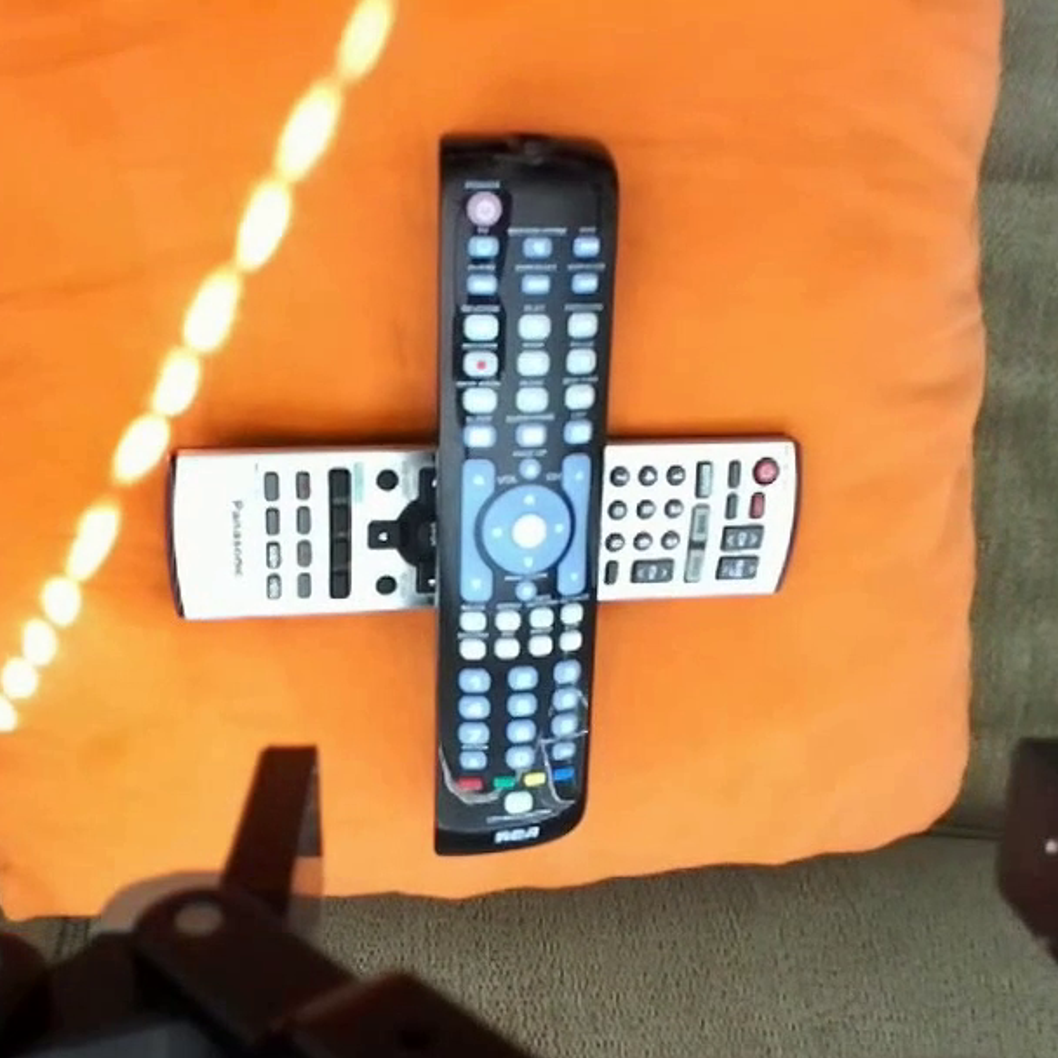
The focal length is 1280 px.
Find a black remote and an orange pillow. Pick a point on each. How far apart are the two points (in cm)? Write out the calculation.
Black remote: at (526, 188), depth ~ 31.3 cm
Orange pillow: at (61, 113), depth ~ 35.6 cm
Difference in the image plane ~ 13.1 cm
Depth difference = 35.6 - 31.3 = 4.3 cm
Distance = sqrt(difference in the image plane**2 + depth difference**2) = sqrt(13.1**2 + 4.3**2) = 13.8 cm
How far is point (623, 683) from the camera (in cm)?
41.5
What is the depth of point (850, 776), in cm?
45.2
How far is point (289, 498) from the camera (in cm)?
36.5
